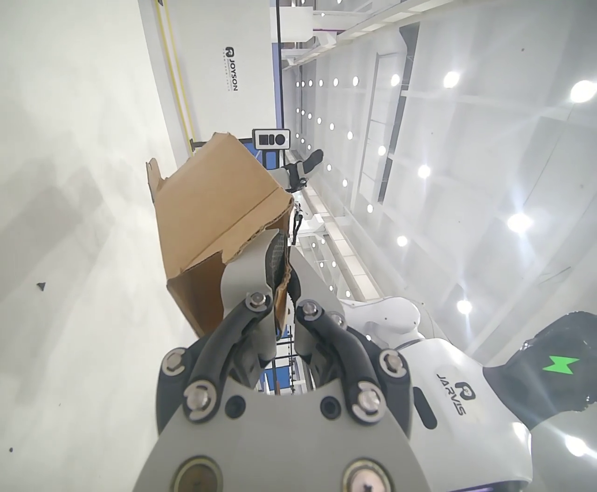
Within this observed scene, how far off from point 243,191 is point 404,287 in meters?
5.83

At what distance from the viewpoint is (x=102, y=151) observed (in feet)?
0.87

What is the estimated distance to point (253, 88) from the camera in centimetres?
242.5

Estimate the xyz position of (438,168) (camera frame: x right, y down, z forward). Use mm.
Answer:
(2901, -1550, 4098)

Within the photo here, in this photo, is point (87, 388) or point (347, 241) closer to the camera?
point (87, 388)

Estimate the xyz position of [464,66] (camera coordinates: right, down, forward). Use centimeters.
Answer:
(289.1, -296.3, 327.9)

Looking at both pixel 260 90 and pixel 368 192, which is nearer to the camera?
pixel 260 90

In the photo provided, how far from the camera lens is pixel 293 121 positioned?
298.46 inches

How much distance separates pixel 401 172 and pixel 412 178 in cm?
33.1

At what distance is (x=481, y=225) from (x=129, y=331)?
15.698 feet

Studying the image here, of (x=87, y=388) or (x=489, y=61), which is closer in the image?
(x=87, y=388)

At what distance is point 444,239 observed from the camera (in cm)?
421.0

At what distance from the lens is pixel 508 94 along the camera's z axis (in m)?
2.83

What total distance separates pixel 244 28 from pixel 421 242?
4608 mm

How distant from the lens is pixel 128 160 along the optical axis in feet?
1.06

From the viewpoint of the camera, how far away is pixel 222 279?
0.10 metres

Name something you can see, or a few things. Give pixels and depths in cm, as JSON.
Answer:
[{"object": "carton", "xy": [210, 210], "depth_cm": 12.2}]

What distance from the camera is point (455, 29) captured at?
3249mm
